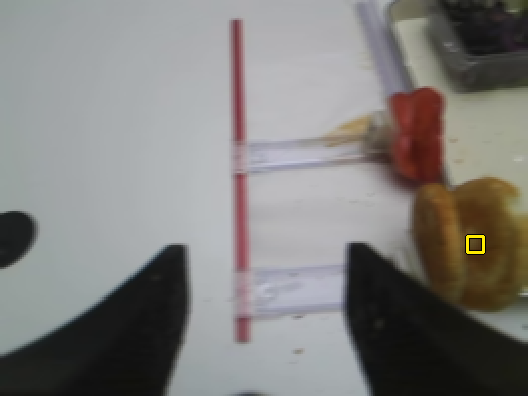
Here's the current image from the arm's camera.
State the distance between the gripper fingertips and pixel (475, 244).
around 21.2 cm
